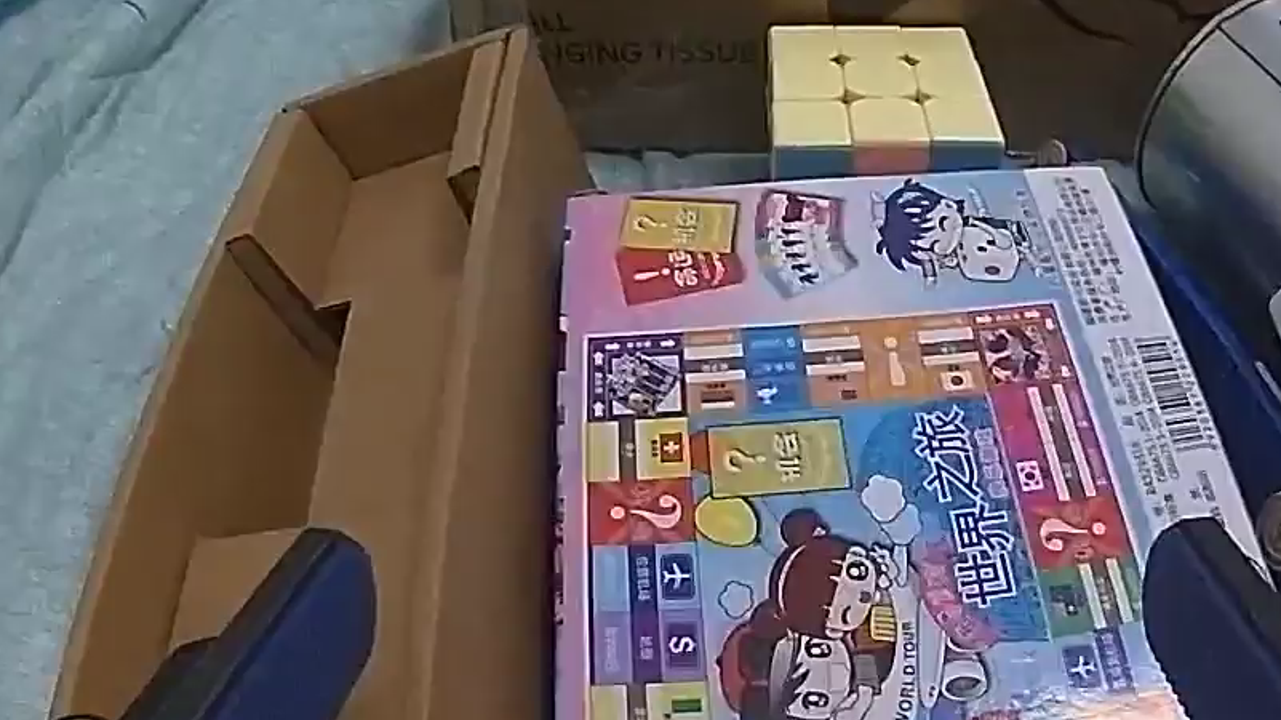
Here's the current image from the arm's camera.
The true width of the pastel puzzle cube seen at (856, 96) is 6.1 centimeters.
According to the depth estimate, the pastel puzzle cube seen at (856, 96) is 27.0 centimeters from the camera.
